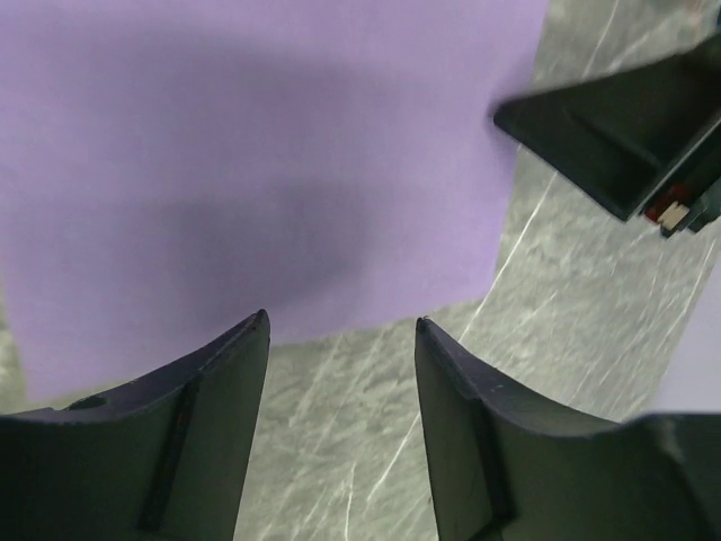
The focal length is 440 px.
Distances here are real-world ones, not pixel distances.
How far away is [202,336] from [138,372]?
3.1cm

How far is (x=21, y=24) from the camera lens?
134 millimetres

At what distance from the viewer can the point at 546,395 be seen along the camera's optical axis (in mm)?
428

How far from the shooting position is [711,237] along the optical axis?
0.509m

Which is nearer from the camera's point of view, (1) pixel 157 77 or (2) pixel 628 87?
(1) pixel 157 77

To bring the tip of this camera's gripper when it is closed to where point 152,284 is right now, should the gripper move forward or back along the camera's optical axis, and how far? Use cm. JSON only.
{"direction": "forward", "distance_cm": 3.4}

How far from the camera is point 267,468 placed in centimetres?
26.2

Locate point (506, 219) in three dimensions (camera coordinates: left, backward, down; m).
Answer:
(-0.099, -0.295, -0.036)

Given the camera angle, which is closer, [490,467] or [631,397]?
[490,467]

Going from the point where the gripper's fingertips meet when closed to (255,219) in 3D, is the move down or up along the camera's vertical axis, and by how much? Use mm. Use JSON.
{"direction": "up", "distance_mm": 42}

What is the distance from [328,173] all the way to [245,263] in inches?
2.24

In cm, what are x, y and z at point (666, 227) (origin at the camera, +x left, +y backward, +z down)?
(-12.9, -18.2, -1.9)

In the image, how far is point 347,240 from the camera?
227 millimetres

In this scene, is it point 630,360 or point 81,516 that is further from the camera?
point 630,360

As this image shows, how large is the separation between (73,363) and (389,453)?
223 mm

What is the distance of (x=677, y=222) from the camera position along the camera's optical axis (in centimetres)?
17.6

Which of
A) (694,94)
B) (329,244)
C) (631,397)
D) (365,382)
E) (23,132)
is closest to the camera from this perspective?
(23,132)

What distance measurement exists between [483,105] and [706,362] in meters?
0.564

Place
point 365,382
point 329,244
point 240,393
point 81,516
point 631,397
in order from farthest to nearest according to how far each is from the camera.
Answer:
1. point 631,397
2. point 365,382
3. point 329,244
4. point 240,393
5. point 81,516

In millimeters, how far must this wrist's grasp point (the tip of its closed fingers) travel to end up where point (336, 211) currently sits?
83

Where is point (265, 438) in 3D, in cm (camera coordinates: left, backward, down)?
(5.4, -25.3, 9.5)

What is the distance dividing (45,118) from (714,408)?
2.515ft

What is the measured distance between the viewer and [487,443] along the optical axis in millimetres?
67

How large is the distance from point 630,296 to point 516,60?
1.040ft

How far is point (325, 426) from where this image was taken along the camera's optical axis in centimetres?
27.6

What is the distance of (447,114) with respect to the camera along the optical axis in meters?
0.229

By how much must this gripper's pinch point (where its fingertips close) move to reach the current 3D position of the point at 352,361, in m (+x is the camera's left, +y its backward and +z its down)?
(-0.002, -0.117, 0.035)
